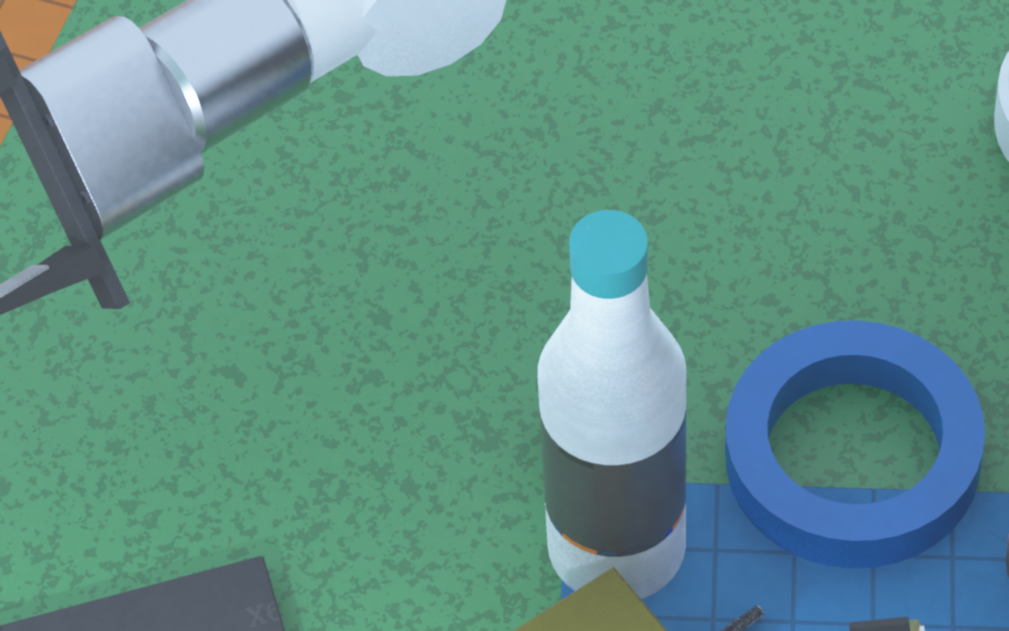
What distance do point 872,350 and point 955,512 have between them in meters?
0.084

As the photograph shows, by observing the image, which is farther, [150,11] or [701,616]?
[150,11]

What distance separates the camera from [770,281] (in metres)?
1.725

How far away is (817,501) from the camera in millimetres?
1633

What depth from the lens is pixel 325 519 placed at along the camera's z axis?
166.6 cm

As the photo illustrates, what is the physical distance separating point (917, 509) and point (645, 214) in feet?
0.685

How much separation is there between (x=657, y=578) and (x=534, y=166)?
232 mm

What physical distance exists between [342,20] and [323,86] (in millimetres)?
240

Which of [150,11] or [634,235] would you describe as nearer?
[634,235]

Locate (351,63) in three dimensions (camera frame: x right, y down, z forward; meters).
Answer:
(-0.072, -0.119, 1.802)

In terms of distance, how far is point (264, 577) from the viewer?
1.635 meters

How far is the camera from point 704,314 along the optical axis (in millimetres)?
1717

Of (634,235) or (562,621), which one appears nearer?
(634,235)

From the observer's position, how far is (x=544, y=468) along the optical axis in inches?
62.51

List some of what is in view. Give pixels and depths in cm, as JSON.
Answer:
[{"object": "bottle", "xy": [613, 418], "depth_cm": 151.6}]

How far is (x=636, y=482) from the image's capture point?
155.5cm

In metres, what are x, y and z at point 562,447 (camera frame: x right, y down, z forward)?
(0.023, 0.054, 1.545)

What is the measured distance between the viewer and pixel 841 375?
168.7 centimetres
